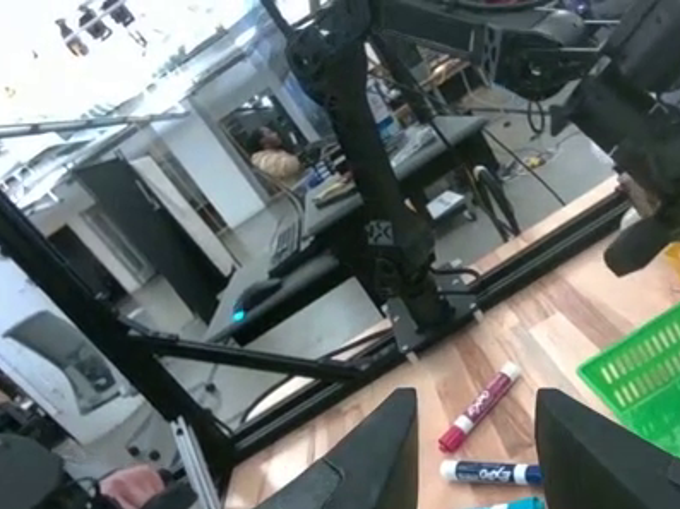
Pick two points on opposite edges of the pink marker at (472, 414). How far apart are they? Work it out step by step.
Physical span ≈ 11.8 cm
Opposite edges: (443, 449), (516, 365)
Span in pixels = √((516 - 443)² + (449 - 365)²) = 111 px
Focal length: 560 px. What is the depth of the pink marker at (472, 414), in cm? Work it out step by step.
Depth = focal length × physical span / span in pixels = 560 × 11.8 / 111 = 59.5 cm
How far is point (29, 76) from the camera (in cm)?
370.6
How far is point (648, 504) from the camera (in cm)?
6.3
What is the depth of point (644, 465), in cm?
7.2
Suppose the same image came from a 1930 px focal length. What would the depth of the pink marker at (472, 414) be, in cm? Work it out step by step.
Depth = focal length × physical span / span in pixels = 1930 × 11.8 / 111 = 205.2 cm
